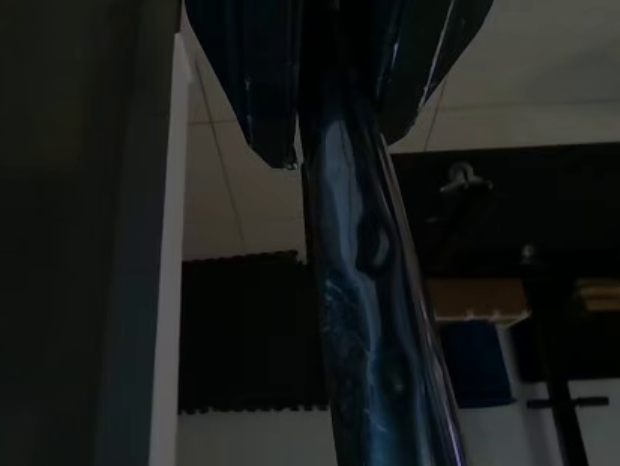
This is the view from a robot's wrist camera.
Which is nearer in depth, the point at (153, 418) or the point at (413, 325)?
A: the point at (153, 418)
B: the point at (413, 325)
B
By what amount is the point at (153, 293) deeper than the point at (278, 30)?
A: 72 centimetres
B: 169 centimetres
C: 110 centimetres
A
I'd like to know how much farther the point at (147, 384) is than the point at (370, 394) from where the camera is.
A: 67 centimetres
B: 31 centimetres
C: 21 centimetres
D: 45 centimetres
A
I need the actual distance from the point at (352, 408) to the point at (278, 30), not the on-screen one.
5 centimetres
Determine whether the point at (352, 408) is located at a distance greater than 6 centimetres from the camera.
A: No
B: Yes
B
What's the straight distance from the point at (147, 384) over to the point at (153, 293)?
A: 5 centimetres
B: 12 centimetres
B
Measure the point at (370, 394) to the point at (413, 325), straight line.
1 centimetre
